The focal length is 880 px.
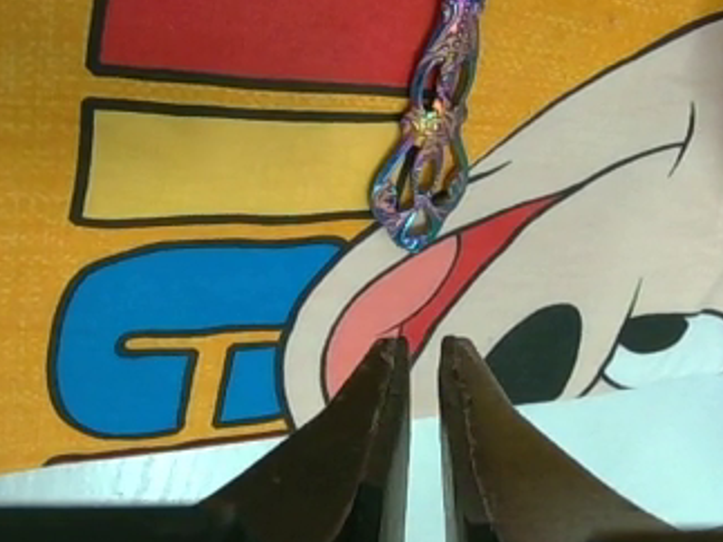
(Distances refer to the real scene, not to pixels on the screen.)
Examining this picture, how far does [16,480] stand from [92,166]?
88mm

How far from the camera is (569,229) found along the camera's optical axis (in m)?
0.237

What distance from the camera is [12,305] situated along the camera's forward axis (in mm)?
178

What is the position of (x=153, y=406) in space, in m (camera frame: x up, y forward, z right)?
(-0.032, 0.213, -0.049)

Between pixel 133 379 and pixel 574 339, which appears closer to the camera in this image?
pixel 133 379

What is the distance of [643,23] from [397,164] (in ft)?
0.217

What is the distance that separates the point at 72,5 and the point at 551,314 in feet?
0.542

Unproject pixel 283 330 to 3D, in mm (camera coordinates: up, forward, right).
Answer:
(-14, 215, -19)

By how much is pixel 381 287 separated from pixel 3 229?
90 mm

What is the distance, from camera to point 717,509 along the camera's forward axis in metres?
0.440

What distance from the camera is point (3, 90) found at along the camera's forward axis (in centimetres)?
14.8

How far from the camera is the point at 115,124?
161 millimetres

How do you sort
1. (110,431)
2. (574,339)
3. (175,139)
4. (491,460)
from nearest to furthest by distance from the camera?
(491,460), (175,139), (110,431), (574,339)

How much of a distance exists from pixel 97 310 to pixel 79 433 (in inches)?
1.47

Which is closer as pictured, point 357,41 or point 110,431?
point 357,41

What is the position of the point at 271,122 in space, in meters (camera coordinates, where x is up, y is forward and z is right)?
(0.030, 0.175, -0.018)

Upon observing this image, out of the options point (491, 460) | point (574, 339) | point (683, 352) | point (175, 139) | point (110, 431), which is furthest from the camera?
point (683, 352)

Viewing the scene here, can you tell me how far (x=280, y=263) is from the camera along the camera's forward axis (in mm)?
200

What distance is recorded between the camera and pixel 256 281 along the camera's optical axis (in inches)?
7.91

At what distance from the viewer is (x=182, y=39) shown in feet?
0.512

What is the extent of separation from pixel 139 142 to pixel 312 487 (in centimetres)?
9.9

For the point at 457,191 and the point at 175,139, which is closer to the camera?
the point at 175,139

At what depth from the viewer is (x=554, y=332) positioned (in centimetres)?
26.6
